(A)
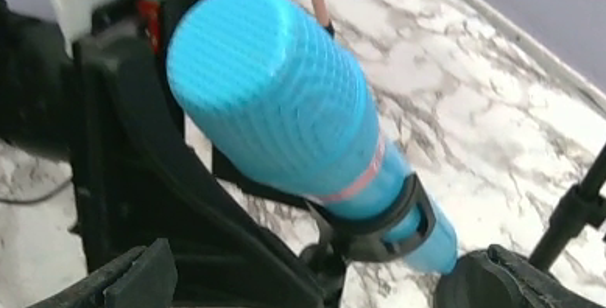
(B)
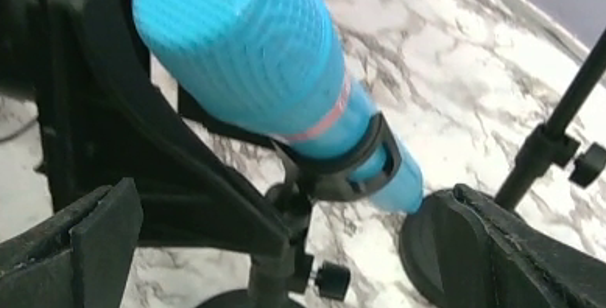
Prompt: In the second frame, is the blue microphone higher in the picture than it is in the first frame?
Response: yes

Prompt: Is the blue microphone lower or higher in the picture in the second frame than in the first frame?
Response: higher

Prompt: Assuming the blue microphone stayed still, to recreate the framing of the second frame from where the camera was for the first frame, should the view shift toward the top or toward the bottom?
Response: toward the bottom

